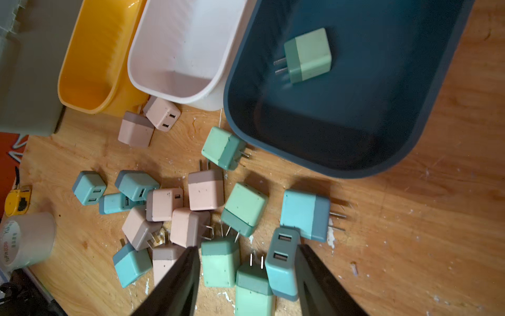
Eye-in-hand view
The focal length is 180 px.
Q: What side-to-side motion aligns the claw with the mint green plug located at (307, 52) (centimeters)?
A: right by 6.5 centimeters
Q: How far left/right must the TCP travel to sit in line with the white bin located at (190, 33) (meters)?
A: left by 0.100 meters
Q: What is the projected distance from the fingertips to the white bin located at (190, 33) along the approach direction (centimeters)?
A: 29.3 centimeters
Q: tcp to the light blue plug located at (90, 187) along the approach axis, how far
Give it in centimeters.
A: 18.5 centimeters
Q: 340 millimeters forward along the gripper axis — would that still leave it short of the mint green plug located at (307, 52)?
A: no
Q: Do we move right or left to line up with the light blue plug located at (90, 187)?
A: left
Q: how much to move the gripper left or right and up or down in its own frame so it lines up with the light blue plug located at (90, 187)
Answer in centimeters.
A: left by 27.3 centimeters, then down by 9.7 centimeters
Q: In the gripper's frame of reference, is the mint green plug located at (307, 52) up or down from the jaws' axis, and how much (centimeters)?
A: up by 9.4 centimeters
